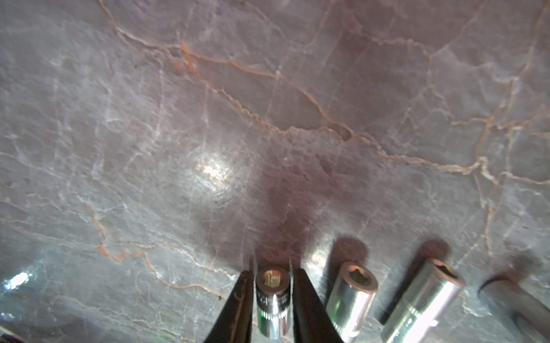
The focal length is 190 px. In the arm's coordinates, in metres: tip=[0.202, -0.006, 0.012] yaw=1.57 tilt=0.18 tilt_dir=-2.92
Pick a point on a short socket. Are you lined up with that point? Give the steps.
Short socket: pixel (438, 283)
Going straight down, the gripper lands at: (273, 279)
Error right in the picture ~ 0.072 m
Error up in the picture ~ 0.007 m, after correcting for the viewing angle (in raw pixels, the point is below the landing spot)
Picture right, in the arm's axes = (cos(yaw), sin(yaw)) = (cos(1.57), sin(1.57)) = (0.001, 1.000)
Picture up, in the arm's axes = (-sin(yaw), cos(yaw)) = (-1.000, 0.001)
Move = error right * picture right + error up * picture up = 0.072 * (0.001, 1.000) + 0.007 * (-1.000, 0.001) = (-0.007, 0.072) m
Goal = tip + move = (0.202, -0.006) + (-0.007, 0.072) = (0.195, 0.066) m
Distance to move = sqrt((-0.007)**2 + 0.072**2) = 0.072 m
Lined up (within 0.02 m)? 0.072 >= 0.02, so no
